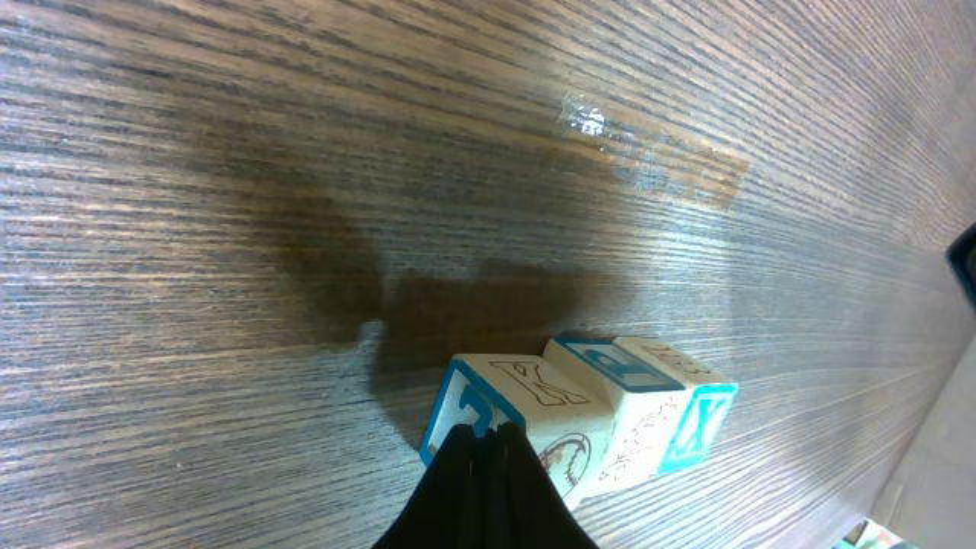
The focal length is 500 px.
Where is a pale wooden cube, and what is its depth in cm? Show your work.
Pixel: (499, 388)
Opposite edges: (439, 397), (606, 448)
Span in the image = sqrt((606 - 439)^2 + (448 - 397)^2) = 175 px
True span: about 4.1 cm
Distance from the camera = focal length * true span / span in the image = 500 * 4.1 / 175 = 11.7 cm
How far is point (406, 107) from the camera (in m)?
0.091
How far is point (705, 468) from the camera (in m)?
0.251
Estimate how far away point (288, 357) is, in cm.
9.6
